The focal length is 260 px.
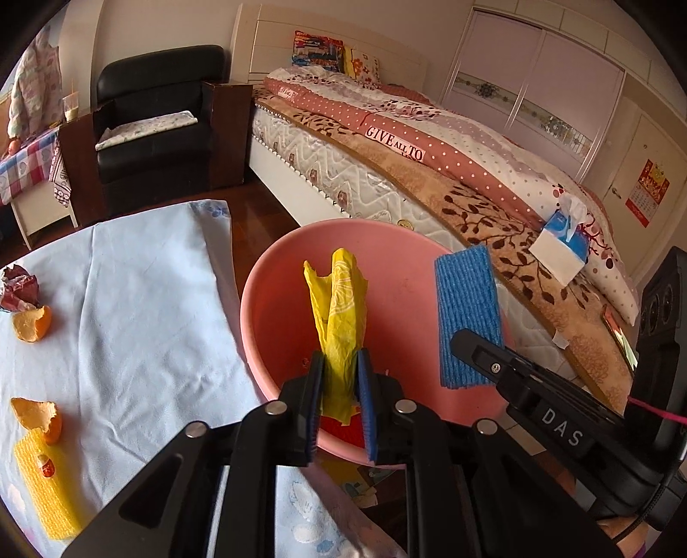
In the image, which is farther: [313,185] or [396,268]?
[313,185]

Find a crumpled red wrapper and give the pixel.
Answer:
(17,288)

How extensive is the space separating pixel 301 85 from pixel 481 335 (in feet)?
3.640

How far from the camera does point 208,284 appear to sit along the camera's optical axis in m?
0.197

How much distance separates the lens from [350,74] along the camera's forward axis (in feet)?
4.556

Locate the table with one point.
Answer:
(129, 301)

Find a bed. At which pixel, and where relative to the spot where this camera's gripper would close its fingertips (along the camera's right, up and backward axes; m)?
[429, 172], offset (0.189, 0.291, -0.376)

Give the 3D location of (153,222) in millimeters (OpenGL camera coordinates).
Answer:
(-203, 74, -226)

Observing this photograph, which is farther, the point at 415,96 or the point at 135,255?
the point at 415,96

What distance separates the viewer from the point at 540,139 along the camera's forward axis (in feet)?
5.382

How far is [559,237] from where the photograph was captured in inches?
12.75

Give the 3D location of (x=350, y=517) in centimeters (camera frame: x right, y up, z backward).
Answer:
(0.5, -13.5, -11.5)

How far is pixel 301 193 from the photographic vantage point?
2.858 feet

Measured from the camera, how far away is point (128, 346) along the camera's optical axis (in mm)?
152

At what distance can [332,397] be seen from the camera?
0.113 metres

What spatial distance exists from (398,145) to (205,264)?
1.717 feet

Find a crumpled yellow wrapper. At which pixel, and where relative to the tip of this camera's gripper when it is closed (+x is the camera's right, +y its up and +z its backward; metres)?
[339, 318], offset (-0.001, 0.022, 0.001)

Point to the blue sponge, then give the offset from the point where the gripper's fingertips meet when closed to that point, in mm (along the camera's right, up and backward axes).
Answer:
[466, 309], offset (80, 23, -27)

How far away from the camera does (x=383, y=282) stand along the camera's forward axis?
30.7 centimetres

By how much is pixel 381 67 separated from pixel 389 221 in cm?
190.3

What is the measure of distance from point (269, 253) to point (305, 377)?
0.123 meters

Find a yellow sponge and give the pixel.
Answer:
(47, 494)

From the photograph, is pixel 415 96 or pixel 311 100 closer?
pixel 311 100
